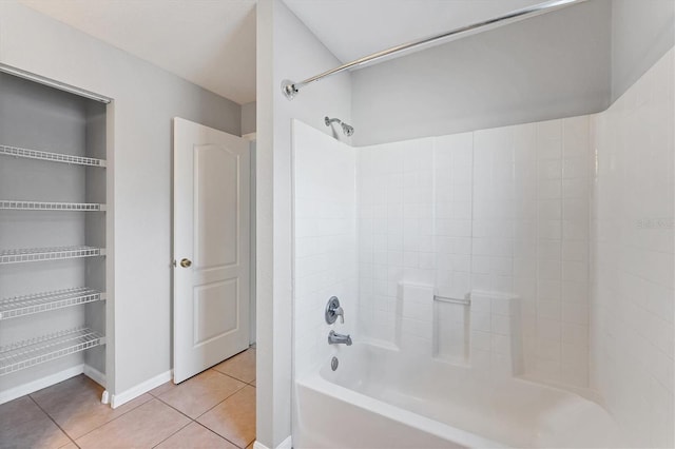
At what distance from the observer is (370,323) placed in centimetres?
212

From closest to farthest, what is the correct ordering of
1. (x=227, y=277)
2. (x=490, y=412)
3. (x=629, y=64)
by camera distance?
1. (x=629, y=64)
2. (x=490, y=412)
3. (x=227, y=277)

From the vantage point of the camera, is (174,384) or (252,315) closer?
(174,384)

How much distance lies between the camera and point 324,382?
1560 mm

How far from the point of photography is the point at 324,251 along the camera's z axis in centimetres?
182

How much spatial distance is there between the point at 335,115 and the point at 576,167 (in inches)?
57.0

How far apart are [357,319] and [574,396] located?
1.25 m

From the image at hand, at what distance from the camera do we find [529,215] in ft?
5.33

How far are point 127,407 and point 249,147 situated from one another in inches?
86.3

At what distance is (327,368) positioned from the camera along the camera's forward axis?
5.86ft

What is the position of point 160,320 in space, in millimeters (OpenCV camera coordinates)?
(-1345, 735, 2238)

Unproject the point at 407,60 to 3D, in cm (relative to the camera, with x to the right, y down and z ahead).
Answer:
(49, -115, 206)

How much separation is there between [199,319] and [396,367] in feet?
5.16

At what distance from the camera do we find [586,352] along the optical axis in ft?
5.02

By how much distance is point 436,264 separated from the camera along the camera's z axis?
1.88m

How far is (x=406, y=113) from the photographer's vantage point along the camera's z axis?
208 cm

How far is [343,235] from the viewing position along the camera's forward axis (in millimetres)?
2004

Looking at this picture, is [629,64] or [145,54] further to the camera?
[145,54]

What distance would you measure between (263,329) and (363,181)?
1197 millimetres

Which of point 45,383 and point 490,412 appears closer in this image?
point 490,412

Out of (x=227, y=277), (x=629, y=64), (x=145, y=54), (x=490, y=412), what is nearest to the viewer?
(x=629, y=64)

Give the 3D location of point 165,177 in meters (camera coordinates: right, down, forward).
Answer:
(-1.31, -0.36, 2.24)

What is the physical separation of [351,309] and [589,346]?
1334 millimetres
